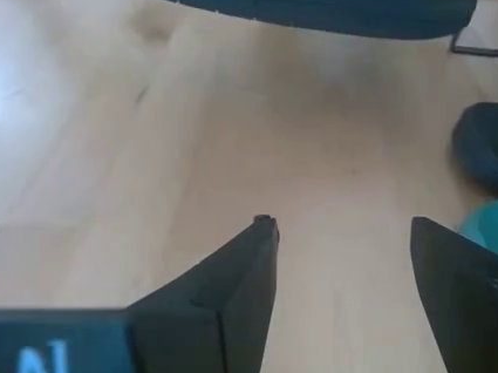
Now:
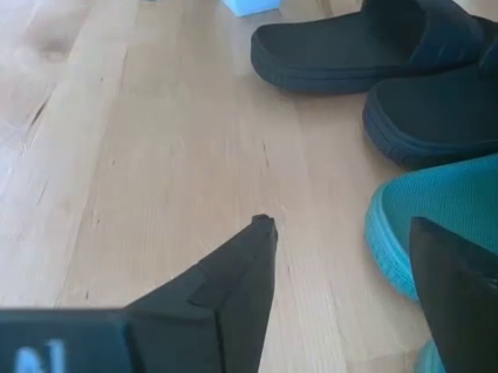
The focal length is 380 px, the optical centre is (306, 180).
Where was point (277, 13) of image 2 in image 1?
hidden
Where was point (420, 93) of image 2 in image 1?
out of view
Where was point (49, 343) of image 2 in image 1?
on the gripper
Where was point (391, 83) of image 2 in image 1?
[488, 107]
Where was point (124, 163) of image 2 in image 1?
[219, 153]
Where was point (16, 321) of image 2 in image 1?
on the gripper
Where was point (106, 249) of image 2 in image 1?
[202, 233]
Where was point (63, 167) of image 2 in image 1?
[164, 149]
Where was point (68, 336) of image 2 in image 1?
on the gripper
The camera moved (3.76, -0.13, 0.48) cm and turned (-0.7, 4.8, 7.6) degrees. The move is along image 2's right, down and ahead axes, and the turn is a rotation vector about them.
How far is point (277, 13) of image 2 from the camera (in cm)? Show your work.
Match in image 1: hidden, so can't triangulate
Depth ≈ 40.1 cm
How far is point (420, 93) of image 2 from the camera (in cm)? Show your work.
Match in image 1: out of view, so can't triangulate
Depth ≈ 27.3 cm
